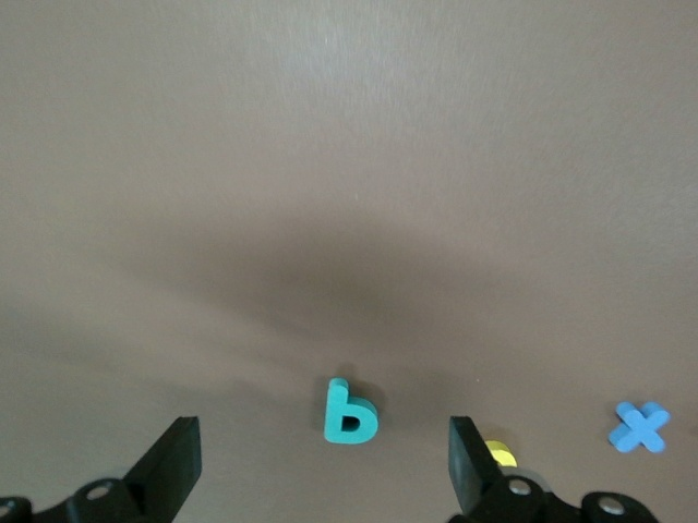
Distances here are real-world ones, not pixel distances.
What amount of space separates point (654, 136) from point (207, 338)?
21.5cm

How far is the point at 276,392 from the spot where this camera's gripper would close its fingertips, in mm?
47

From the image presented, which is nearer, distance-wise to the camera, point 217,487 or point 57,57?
point 57,57

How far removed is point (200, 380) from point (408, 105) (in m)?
0.156

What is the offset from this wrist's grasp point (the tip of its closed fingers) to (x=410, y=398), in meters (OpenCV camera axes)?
(0.039, 0.002, 0.042)

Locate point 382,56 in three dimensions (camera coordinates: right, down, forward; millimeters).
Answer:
(12, -83, 166)

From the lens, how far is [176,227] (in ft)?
0.594

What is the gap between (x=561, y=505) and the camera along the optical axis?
0.105 m

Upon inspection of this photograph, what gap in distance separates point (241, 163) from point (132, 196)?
0.159ft

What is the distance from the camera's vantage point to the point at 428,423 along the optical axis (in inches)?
8.29

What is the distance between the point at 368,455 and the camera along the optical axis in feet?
0.703

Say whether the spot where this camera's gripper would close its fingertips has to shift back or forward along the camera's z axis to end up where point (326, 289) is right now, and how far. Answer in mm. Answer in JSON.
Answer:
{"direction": "forward", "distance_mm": 27}

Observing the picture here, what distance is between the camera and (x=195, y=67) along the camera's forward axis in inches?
6.51

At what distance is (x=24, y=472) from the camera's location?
0.209 meters

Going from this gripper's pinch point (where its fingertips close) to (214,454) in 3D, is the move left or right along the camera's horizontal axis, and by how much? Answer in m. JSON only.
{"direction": "left", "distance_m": 0.059}

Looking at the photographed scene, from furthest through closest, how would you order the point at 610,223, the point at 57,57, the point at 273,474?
the point at 273,474 → the point at 610,223 → the point at 57,57

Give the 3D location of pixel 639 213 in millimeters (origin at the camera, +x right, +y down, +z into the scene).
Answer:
(127, -24, 186)

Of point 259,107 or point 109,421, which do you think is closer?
point 259,107

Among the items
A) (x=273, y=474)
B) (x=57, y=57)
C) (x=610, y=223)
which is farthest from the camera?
(x=273, y=474)

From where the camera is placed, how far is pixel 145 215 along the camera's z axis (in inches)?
7.06

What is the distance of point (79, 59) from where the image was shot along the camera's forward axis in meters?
0.163

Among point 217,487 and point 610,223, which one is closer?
point 610,223

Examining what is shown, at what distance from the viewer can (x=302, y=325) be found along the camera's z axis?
195mm

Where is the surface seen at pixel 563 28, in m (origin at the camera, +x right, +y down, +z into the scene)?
(0.083, -0.094, 0.166)

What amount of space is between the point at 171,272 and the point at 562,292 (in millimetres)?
177

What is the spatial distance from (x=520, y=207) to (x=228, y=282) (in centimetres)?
13.3

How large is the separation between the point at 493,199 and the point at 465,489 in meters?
0.115
